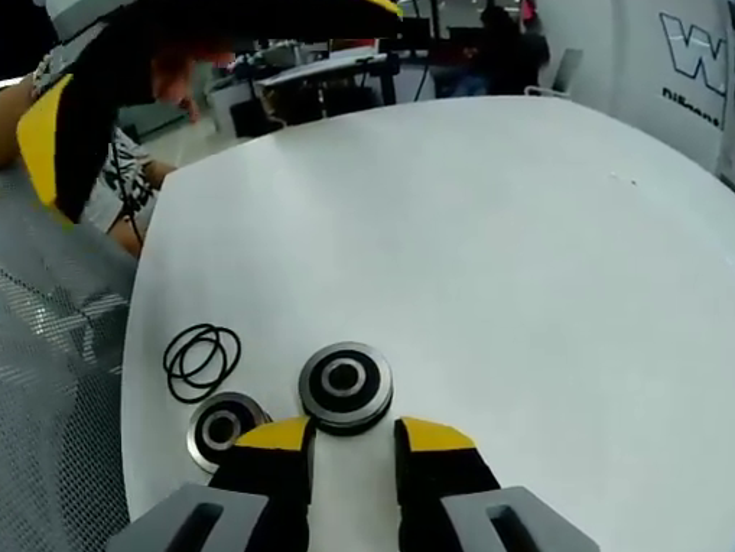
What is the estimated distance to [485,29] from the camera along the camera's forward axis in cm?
143.9

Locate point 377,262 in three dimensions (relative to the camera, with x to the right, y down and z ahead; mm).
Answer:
(7, -9, 211)

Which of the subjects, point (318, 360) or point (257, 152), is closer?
point (318, 360)

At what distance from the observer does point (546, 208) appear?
0.809 feet

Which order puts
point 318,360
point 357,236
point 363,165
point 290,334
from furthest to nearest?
point 363,165, point 357,236, point 290,334, point 318,360

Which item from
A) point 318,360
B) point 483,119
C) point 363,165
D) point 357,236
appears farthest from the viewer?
point 483,119

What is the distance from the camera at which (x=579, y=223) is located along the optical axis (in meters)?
0.228

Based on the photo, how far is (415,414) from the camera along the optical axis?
0.432 ft

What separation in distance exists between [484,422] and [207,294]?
0.645ft

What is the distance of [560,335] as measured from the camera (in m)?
0.151

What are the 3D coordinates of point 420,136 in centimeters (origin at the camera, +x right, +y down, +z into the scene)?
(7.9, -20.0, 40.3)

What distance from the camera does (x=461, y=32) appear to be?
211.2cm

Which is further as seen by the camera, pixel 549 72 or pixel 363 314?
pixel 549 72

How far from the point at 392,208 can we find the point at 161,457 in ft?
0.823

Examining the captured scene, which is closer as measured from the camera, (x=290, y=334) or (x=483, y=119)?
(x=290, y=334)

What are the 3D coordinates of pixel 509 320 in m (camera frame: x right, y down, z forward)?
(0.083, 0.026, 0.165)

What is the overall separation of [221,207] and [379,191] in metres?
0.170

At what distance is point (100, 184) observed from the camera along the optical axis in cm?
43.1

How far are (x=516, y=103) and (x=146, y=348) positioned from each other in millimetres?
841

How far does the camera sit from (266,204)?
0.954 ft

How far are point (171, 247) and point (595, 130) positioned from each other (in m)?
0.773

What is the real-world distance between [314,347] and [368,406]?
0.182 feet

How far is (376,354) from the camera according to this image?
0.450 ft
